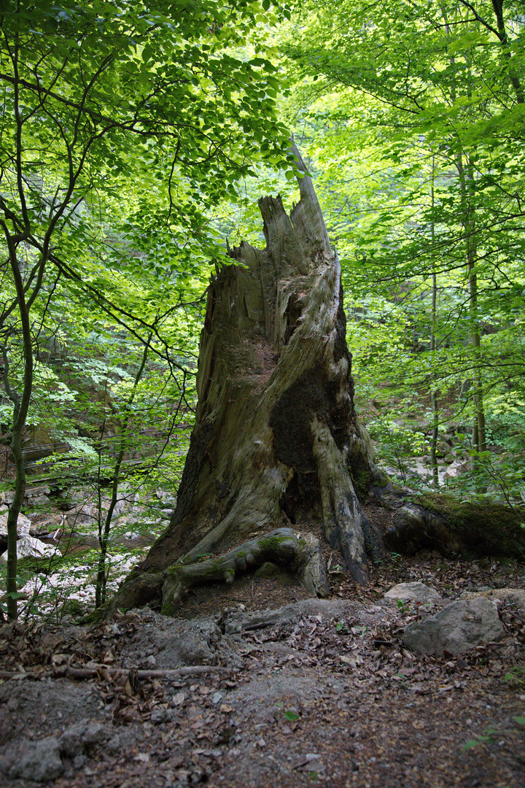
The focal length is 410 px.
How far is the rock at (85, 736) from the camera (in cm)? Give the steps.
Edges: (60, 749), (103, 725)
Real size ≈ 20.8 cm
Apparent size = √((103 − 60)² + (749 − 725)²) = 49 px
Depth = focal length × real size / apparent size = 410 × 20.8 / 49 = 174.0 cm
